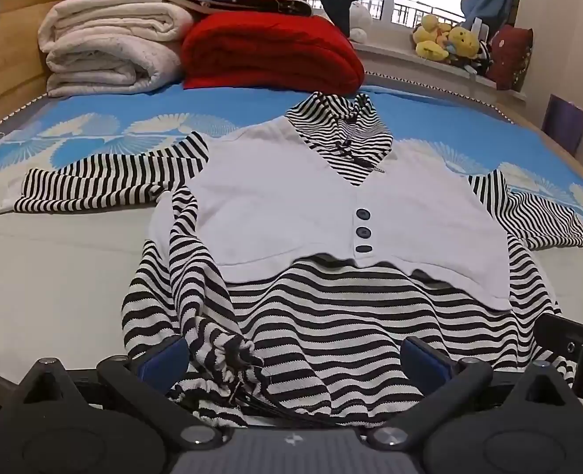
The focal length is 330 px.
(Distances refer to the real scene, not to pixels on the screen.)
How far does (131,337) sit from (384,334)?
216mm

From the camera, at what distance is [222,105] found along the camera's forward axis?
794 millimetres

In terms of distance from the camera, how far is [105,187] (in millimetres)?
425

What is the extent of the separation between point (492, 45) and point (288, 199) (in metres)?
1.66

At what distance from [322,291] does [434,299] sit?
12.6 cm

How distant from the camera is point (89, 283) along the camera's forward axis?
30.8cm

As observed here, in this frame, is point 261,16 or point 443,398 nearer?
point 443,398

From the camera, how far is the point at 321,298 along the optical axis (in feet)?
1.03

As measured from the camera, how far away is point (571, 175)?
766mm

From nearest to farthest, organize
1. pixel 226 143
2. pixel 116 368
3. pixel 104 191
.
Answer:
pixel 116 368 < pixel 104 191 < pixel 226 143

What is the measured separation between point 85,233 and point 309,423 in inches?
14.06

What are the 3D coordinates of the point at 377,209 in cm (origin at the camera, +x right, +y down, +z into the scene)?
(12.2, -4.0, 45.6)

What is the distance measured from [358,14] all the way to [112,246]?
1.47m

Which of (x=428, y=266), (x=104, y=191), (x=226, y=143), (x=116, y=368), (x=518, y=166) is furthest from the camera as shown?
(x=518, y=166)

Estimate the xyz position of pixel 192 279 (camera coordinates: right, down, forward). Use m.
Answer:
(-0.081, 0.034, 0.258)

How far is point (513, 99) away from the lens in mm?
1280

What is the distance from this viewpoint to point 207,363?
20.6cm

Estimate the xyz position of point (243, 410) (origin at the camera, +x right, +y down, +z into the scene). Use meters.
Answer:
(-0.036, 0.125, 0.212)

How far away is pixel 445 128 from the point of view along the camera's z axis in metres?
0.86

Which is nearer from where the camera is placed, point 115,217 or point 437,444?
point 437,444

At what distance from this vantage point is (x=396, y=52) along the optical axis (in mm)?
1265

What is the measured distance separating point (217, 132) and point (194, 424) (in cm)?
65.2
